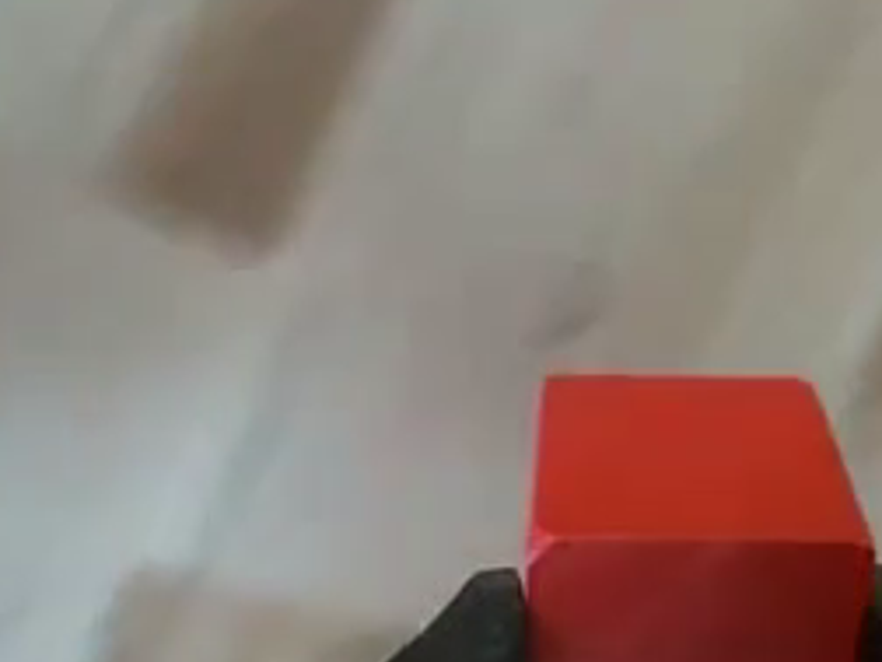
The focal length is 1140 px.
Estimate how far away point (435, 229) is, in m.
0.125
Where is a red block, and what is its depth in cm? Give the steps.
Pixel: (687, 572)
Endpoints: (526, 584), (869, 584)
Size in pixels = 869 − 526 = 343 px
True size ≈ 2.7 cm
Distance = focal length × true size / size in pixels = 1140 × 2.7 / 343 = 9.0 cm
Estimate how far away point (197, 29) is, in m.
0.107
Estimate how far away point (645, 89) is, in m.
0.129
